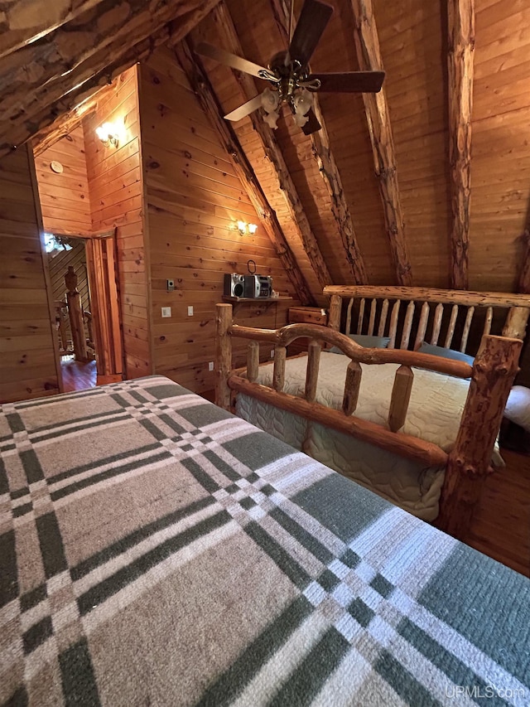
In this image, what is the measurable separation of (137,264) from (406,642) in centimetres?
324

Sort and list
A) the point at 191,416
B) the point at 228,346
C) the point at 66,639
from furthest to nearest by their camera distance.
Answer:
the point at 228,346 → the point at 191,416 → the point at 66,639

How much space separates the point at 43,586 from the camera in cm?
53

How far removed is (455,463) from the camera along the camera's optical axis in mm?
1409

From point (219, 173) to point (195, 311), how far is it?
163 centimetres

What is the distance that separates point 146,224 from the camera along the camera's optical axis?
2.75m

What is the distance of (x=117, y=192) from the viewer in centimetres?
300

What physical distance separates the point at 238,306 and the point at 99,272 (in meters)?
1.84

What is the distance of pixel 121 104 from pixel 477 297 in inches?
160

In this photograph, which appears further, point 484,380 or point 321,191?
point 321,191

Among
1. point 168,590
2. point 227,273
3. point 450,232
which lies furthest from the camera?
point 227,273

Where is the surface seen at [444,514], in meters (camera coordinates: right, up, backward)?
(0.95, -0.85, -1.49)

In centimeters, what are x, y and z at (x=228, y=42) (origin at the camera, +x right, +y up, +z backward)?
(-31, 269, -244)

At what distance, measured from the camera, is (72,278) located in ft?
15.7

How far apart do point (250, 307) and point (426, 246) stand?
2.22 metres

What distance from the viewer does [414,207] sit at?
2770 millimetres

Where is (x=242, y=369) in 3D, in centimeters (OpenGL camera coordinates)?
(-20, -14, -251)

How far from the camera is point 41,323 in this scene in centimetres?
238

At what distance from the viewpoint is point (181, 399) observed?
138cm

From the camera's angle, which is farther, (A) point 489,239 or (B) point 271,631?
(A) point 489,239

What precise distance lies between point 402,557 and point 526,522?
6.15 feet

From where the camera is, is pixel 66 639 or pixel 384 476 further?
pixel 384 476

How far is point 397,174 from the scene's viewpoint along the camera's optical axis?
2.61 meters
